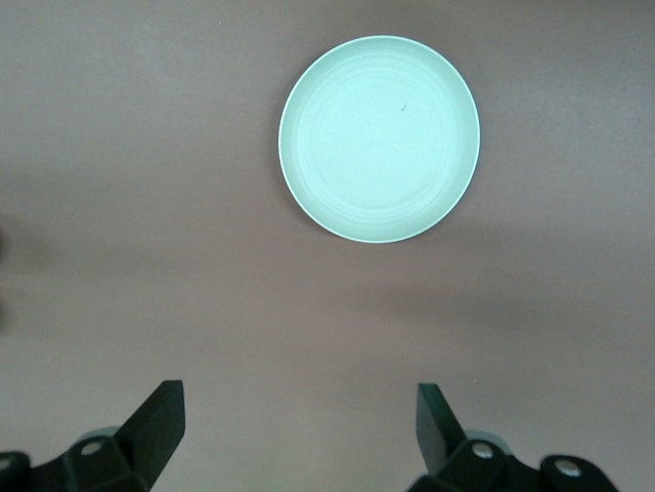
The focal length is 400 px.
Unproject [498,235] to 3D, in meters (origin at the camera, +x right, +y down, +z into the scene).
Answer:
(0.212, -0.016, 0.496)

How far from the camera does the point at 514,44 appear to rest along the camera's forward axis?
1.432 ft

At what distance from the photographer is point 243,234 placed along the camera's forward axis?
500 mm

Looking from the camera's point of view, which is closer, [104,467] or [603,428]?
[104,467]

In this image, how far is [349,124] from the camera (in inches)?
17.94

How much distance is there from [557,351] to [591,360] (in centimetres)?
5.1

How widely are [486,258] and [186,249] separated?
38.4 centimetres

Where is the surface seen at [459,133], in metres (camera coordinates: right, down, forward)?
(0.147, -0.130, 0.451)

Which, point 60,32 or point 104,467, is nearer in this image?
point 104,467

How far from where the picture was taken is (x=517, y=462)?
0.108 meters

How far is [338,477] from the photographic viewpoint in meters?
0.604

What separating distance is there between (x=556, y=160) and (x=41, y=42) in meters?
0.609

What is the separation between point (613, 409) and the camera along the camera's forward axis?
1.846 ft

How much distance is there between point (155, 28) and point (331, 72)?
20.2 centimetres

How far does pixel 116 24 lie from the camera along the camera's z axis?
436 millimetres

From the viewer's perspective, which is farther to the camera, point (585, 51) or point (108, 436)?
point (585, 51)

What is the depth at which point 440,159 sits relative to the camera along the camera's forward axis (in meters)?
0.463
